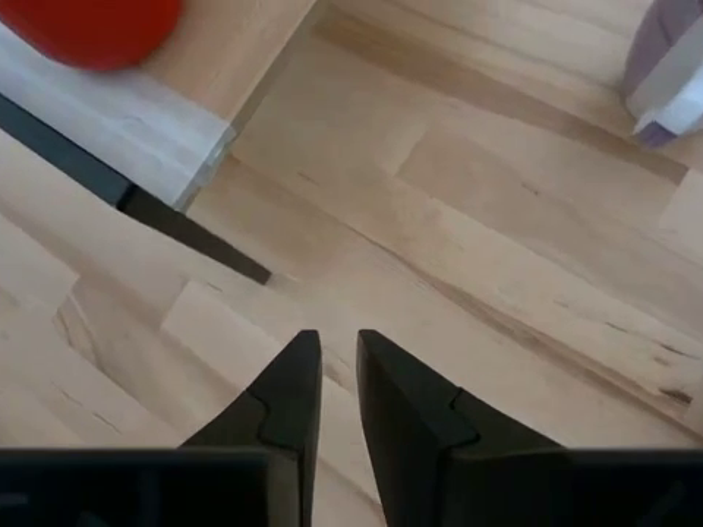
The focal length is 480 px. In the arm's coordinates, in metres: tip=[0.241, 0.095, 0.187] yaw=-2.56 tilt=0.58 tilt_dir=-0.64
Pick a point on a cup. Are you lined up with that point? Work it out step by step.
Cup: pixel (699, 65)
Spot straight below the gripper: (386, 351)
Error right in the picture ≈ 0.149 m
Error up in the picture ≈ 0.129 m
Picture right, in the arm's axes = (cos(yaw), sin(yaw)) = (cos(-2.56), sin(-2.56)) = (-0.836, -0.549)
Picture up, in the arm's axes = (-sin(yaw), cos(yaw)) = (0.549, -0.836)
Move = error right × picture right + error up × picture up = 0.149 × (-0.836, -0.549) + 0.129 × (0.549, -0.836) = (-0.054, -0.190) m
New position = tip + move = (0.241, 0.095) + (-0.054, -0.190) = (0.187, -0.095) m
Length of the move = √((-0.054)² + (-0.190)²) = 0.198 m
Lined up (within 0.02 m)? 0.198 ≥ 0.02, so no
